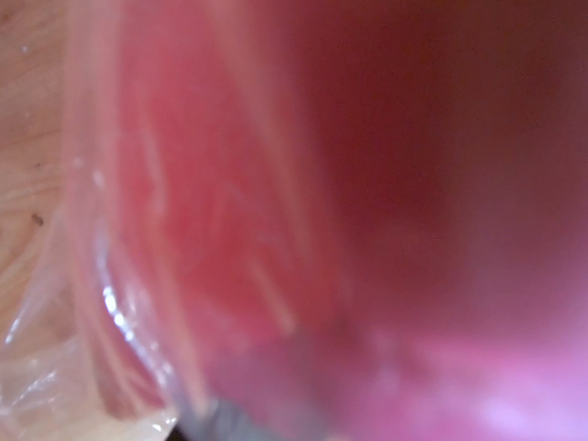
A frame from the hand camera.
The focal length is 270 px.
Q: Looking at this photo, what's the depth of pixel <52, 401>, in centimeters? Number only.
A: 10.7
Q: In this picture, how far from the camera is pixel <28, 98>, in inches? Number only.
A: 4.0
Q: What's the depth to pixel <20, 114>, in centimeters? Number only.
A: 10.1
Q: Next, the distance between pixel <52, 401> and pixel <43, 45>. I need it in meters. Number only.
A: 0.136
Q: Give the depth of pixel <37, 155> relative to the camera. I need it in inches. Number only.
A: 4.0
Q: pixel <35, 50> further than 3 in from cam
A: yes
